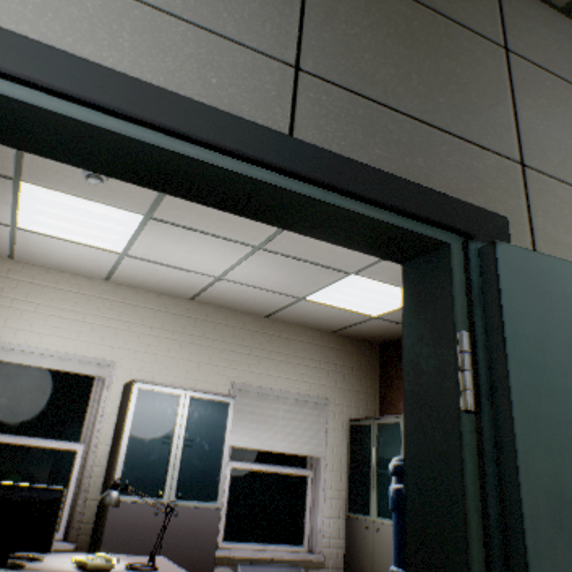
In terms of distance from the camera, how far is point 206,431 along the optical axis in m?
5.48

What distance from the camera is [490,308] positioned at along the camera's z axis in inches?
50.7

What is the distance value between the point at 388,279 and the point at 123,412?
293 centimetres

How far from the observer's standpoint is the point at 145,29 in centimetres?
111

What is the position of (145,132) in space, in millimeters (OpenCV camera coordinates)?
(-294, -324, 1043)

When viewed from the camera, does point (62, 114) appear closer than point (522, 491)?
Yes

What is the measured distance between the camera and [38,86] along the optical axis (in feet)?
3.10

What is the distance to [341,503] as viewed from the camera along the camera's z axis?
259 inches

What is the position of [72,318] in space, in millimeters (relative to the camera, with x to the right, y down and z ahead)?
(-2319, 322, 5636)

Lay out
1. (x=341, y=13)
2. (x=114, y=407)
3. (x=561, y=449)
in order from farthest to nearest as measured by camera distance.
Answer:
1. (x=114, y=407)
2. (x=341, y=13)
3. (x=561, y=449)

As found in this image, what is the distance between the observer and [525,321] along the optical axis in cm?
127

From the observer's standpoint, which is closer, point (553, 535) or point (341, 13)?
point (553, 535)

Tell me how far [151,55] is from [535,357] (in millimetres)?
1118

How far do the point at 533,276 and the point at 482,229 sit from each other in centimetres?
18

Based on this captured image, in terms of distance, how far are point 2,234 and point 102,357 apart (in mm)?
1680

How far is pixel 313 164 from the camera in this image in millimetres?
1201

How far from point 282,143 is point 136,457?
4597 mm

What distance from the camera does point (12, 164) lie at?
3569mm

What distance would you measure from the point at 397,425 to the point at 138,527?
2.81 meters

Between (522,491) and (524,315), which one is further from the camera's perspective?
(524,315)

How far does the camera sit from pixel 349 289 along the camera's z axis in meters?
5.43

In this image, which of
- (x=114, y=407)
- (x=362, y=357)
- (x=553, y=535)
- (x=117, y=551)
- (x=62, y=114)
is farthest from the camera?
(x=362, y=357)

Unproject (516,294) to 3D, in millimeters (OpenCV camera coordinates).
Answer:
(558, 12, 1285)
